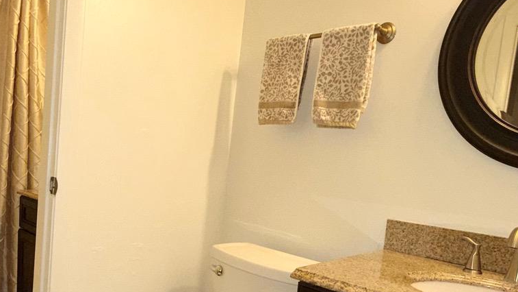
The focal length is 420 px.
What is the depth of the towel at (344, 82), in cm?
145.1
